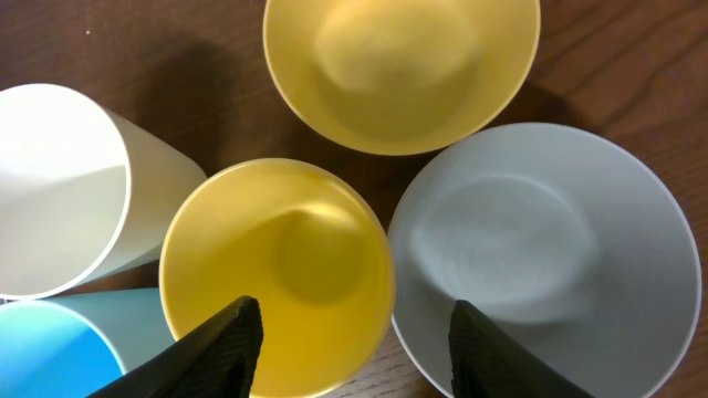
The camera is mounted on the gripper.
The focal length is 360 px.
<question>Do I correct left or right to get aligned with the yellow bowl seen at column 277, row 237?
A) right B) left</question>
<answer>B</answer>
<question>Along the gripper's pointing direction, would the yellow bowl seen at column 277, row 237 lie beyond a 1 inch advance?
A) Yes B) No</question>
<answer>A</answer>
